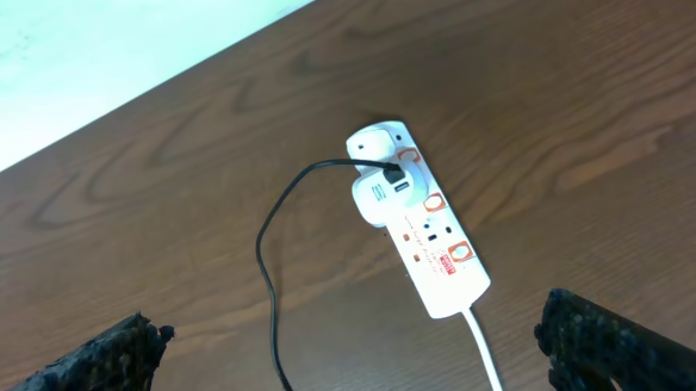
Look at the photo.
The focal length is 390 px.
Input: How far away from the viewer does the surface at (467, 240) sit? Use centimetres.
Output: About 38.4 cm.
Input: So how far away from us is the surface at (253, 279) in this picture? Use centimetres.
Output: About 43.4 cm.
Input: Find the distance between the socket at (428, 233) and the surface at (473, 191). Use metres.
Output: About 0.073 m.
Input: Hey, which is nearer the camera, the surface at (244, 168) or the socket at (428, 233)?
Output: The socket at (428, 233).
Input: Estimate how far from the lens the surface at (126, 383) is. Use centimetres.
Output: About 8.2 cm.
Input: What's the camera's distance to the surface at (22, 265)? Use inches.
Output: About 19.9 in.
